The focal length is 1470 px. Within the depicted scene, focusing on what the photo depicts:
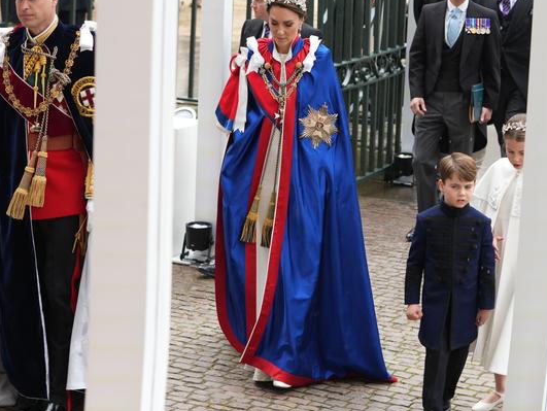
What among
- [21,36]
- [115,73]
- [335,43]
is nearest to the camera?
[115,73]

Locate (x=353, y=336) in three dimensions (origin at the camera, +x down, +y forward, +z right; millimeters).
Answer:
(606, 6831, 372)

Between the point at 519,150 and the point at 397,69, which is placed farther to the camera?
the point at 397,69

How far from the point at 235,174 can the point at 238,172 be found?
0.06 ft

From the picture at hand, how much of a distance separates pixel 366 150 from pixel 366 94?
1.51 ft

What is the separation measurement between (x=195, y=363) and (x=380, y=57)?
461 centimetres

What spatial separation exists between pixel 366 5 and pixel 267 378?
4564 mm

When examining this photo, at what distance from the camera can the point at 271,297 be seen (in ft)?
22.4

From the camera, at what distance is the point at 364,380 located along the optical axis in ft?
22.6

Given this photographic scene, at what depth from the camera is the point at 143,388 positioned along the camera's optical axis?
334cm

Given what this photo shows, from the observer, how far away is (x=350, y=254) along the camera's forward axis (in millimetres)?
6853

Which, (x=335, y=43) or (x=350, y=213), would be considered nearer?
(x=350, y=213)

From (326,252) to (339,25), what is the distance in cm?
372

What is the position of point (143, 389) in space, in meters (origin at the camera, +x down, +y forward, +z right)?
(0.42, 3.34, -0.29)

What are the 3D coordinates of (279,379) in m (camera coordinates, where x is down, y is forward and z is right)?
(0.79, 6.71, 0.03)

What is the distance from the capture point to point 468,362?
7177 millimetres

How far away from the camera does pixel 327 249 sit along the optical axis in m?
6.87

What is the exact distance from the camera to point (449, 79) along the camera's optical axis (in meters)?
9.25

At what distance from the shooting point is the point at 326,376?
685 centimetres

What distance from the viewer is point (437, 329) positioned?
5.95 m

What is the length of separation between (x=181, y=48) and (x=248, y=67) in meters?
7.96

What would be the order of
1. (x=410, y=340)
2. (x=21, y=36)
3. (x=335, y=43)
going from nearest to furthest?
(x=21, y=36) → (x=410, y=340) → (x=335, y=43)

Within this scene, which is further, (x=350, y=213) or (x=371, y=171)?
(x=371, y=171)
